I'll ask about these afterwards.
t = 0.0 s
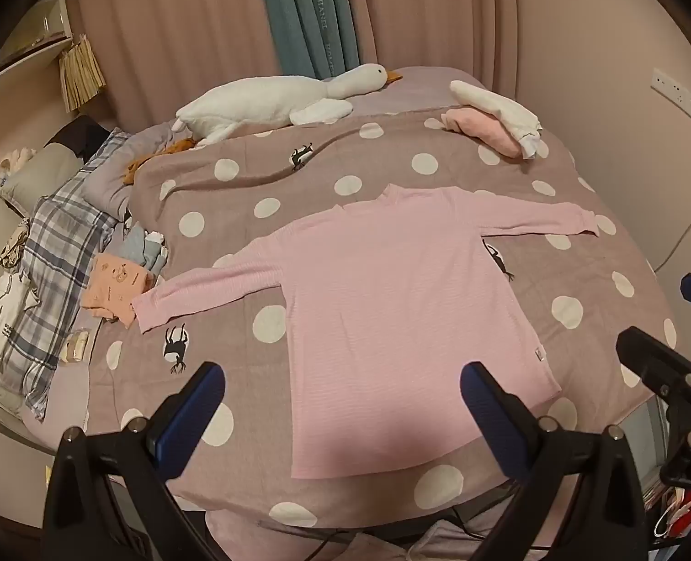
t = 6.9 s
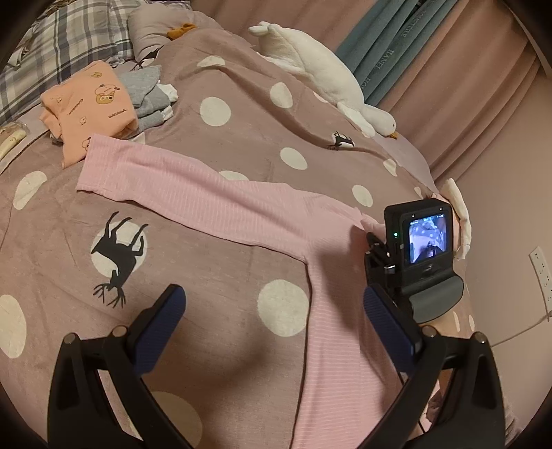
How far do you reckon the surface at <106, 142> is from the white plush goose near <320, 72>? about 60.2 cm
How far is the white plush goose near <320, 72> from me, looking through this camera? about 51.8 cm
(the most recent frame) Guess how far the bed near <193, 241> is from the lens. about 23.5 cm
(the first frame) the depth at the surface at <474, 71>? about 110.4 cm
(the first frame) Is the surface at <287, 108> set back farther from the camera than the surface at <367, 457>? yes
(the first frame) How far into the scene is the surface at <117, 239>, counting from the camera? about 72.1 cm
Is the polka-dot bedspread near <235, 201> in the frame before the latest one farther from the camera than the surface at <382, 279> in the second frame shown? yes
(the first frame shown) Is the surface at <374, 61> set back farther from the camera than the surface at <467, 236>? yes
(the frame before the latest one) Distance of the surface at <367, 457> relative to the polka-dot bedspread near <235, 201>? about 63.5 cm
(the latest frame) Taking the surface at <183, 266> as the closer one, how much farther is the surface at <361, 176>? about 31.5 cm
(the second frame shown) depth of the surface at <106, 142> about 21.0 cm
